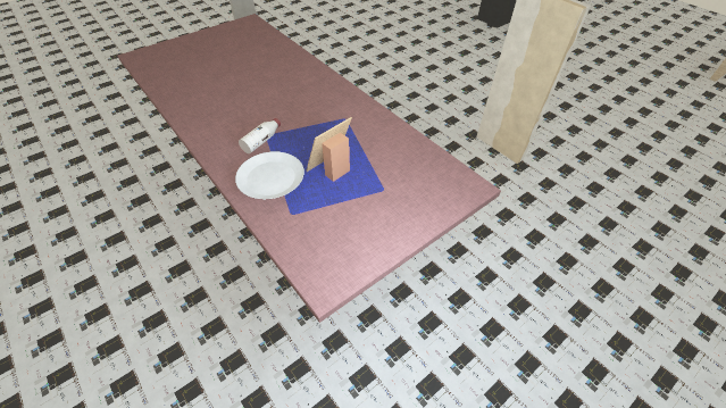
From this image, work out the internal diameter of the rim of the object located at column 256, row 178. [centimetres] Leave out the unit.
20
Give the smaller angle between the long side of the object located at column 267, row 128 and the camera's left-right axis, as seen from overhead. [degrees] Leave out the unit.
56
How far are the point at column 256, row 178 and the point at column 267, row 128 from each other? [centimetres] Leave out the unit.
19
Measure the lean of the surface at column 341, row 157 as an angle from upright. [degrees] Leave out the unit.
0
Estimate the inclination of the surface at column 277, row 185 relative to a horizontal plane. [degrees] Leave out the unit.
1
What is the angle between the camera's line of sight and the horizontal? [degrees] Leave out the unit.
49
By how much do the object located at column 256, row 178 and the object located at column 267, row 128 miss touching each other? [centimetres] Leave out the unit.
3
